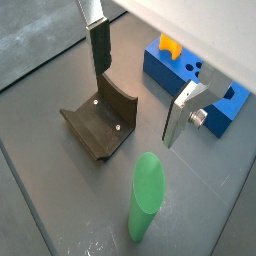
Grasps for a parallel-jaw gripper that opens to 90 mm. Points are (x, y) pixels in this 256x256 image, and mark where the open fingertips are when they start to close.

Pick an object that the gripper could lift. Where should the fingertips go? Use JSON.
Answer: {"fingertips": [[122, 194], [170, 196]]}

